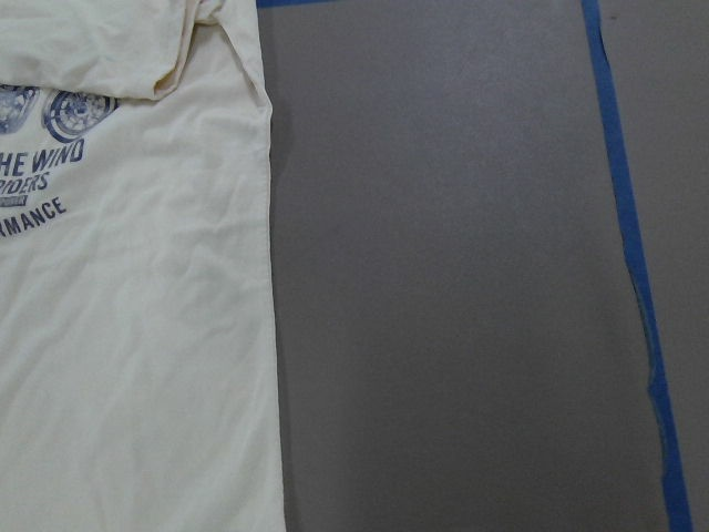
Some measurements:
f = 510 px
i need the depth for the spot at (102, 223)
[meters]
Estimated at 0.302 meters.
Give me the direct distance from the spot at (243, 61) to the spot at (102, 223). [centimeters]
Around 13.1 centimeters, point to point.
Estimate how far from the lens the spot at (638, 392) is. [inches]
Looks like 9.6 inches.
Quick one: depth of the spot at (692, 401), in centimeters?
Approximately 24.1 centimeters.
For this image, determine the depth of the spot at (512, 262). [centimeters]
Looks like 27.0 centimeters.
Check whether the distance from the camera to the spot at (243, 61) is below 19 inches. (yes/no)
yes
